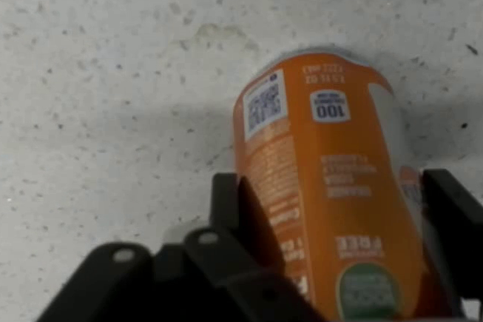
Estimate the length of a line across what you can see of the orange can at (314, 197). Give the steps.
Physical span ≈ 4.7 cm
Edge pixels: (252, 214), (416, 172)
Apparent span = √((416 − 252)² + (214 − 172)²) = 169 px
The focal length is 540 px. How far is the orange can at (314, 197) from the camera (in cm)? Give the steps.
Distance = focal length × physical span ÷ apparent span = 540 × 4.7 ÷ 169 = 15.0 cm
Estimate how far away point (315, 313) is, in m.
0.09
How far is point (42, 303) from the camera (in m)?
0.27
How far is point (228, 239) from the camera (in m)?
0.12
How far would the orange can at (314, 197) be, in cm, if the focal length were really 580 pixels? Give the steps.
Distance = focal length × physical span ÷ apparent span = 580 × 4.7 ÷ 169 = 16.1 cm
